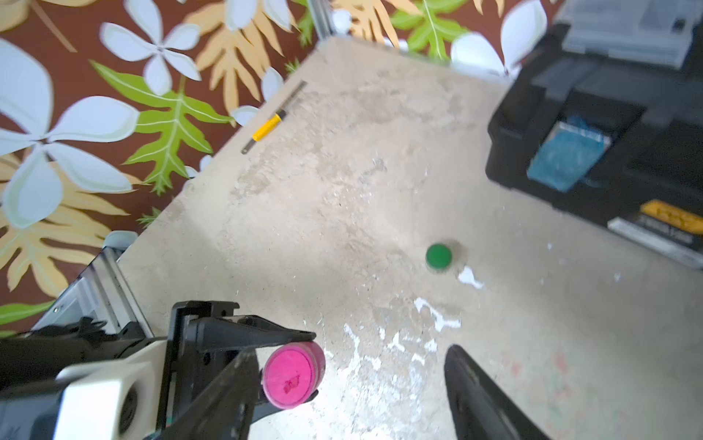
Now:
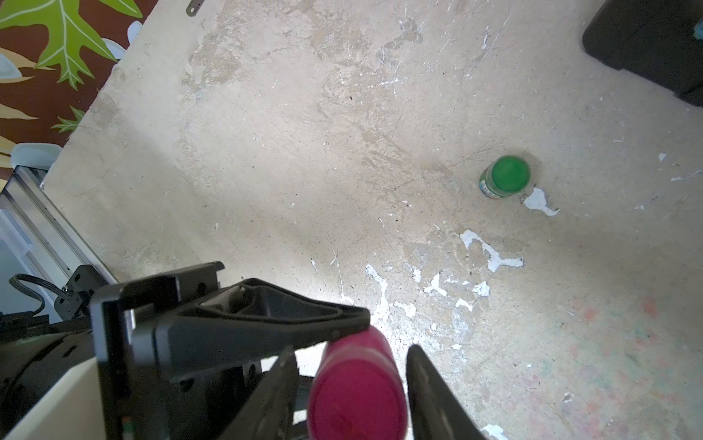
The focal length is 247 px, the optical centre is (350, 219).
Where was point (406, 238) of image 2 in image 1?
[374, 303]
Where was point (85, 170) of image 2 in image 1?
[151, 250]
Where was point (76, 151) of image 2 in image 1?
[149, 237]
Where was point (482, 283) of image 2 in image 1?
[431, 340]
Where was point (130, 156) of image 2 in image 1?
[185, 240]
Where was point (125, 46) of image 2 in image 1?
[198, 170]
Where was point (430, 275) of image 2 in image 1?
[391, 333]
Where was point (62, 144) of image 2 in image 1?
[139, 232]
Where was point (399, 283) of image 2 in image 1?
[368, 340]
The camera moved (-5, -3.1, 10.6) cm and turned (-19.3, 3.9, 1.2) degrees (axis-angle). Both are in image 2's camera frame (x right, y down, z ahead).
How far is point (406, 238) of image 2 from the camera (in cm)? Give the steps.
Match in image 1: (374, 303)
Lens distortion: small
With the camera's turn undone = (374, 303) rotated by (19.3, -3.9, -1.2) degrees = (357, 216)
Shift in x = 357 - 406 = -49 px
Pixels from centre = 357 - 350 = 7 px
Depth = (focal length * move right - pixels from centre * move ahead) / shift = (247 * (-5) - 7 * 10.6) / (-49) = (-1235 - 74.2) / (-49) = -1309.2 / (-49) = 26.7 cm
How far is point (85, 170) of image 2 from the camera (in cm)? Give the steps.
Match in image 1: (151, 250)
Lens distortion: small
With the camera's turn undone = (151, 250) rotated by (19.3, -3.9, -1.2) degrees = (119, 170)
Shift in x = 119 - 85 = 34 px
Pixels from centre = 119 - 350 = -231 px
Depth = (focal length * move right - pixels from centre * move ahead) / shift = (247 * (-5) - (-231) * 10.6) / 34 = (-1235 - (-2448.6)) / 34 = 1213.6 / 34 = 35.7 cm
